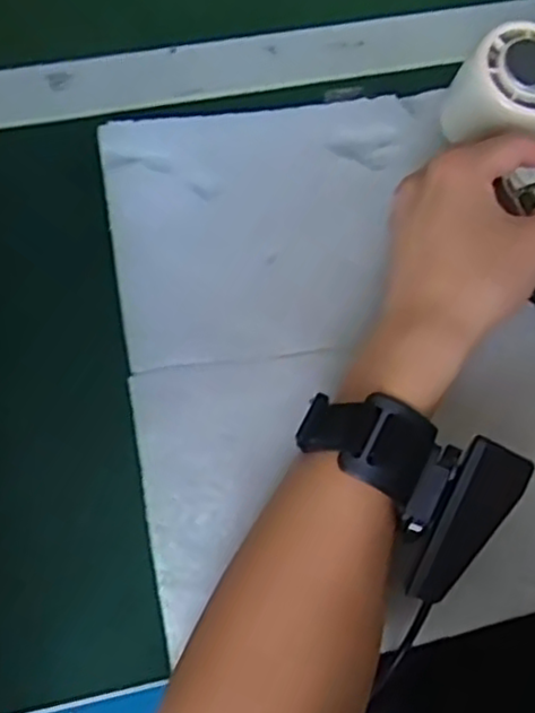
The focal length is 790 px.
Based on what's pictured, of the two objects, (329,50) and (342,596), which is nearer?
(342,596)

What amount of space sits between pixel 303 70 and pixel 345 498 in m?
0.272

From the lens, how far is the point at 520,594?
0.346 metres

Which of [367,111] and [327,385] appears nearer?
[327,385]

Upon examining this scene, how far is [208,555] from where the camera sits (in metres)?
0.352

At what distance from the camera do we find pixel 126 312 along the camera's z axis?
0.387m

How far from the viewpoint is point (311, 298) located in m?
0.397

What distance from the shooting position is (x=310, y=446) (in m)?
0.325

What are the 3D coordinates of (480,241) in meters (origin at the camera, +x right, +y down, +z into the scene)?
(0.089, -0.048, 0.326)

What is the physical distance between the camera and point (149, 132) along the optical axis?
0.416 meters

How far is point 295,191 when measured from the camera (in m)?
0.416

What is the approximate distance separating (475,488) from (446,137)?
0.635ft

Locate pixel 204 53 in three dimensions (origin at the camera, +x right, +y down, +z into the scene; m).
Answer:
(-0.037, -0.176, 0.453)

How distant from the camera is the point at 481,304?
0.316 metres

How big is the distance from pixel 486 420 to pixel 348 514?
0.105 m

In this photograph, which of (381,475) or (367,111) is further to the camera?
(367,111)

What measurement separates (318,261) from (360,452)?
0.439 ft

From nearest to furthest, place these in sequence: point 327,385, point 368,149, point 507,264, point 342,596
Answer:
1. point 342,596
2. point 507,264
3. point 327,385
4. point 368,149

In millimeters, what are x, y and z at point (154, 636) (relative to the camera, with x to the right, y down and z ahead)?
(-48, 120, 342)

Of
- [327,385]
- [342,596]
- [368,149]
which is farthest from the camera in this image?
[368,149]

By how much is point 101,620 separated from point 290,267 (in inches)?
7.49

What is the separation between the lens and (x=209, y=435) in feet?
1.201

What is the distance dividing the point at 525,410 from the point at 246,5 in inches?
28.98
